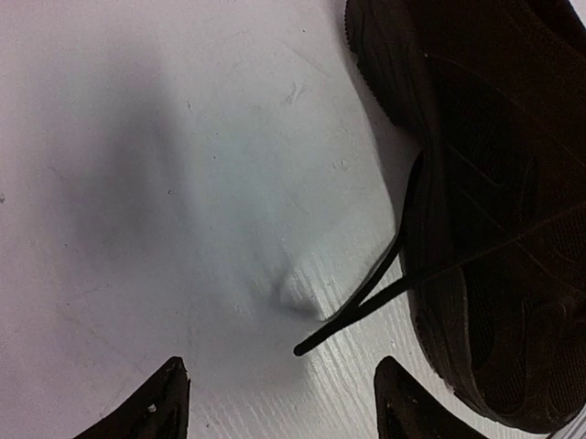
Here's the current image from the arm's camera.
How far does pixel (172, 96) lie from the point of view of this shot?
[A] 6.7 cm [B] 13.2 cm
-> B
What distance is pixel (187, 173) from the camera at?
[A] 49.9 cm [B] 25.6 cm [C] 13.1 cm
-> C
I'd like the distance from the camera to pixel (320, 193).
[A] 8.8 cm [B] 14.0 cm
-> B
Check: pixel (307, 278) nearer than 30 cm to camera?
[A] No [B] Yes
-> B
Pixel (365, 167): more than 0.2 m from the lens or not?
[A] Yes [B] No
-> B
